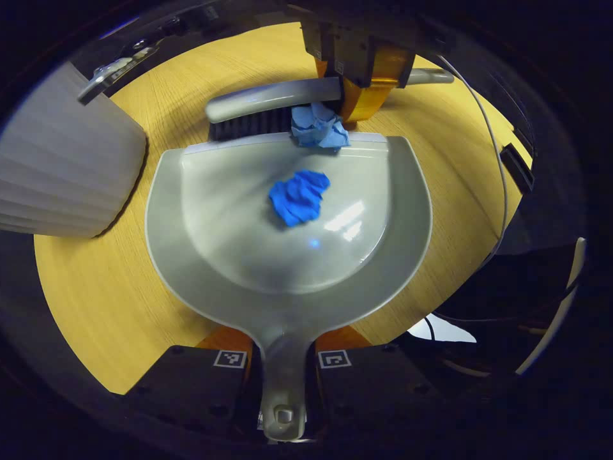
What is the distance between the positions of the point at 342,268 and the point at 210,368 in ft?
0.383

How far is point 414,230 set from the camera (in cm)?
13.2

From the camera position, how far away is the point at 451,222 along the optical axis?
0.167 meters

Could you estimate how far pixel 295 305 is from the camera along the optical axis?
0.427ft

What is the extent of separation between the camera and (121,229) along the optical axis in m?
0.172

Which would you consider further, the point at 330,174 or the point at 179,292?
the point at 330,174

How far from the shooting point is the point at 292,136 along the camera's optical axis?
158mm

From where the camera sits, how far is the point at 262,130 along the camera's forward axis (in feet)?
0.509

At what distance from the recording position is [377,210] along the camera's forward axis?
158mm

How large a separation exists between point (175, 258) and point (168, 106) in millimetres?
262

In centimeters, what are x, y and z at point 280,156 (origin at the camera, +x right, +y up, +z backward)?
(-2.0, 6.9, -15.8)

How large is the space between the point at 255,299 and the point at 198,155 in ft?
0.476

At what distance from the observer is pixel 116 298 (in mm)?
160

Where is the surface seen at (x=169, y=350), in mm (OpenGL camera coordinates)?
(-60, -63, -62)

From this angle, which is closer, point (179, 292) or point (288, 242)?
point (179, 292)

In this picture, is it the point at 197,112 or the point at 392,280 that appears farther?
the point at 197,112

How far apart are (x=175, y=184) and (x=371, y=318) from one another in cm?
21.2

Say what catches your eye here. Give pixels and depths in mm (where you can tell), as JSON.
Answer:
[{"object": "paler blue ball", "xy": [319, 128], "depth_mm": 137}, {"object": "white ribbed garbage bin", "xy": [59, 173]}, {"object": "cable", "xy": [502, 176]}, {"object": "grey dustpan", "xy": [232, 255], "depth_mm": 148}, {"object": "bright blue paper ball", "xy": [299, 195]}, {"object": "yellow round table", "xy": [91, 288]}]
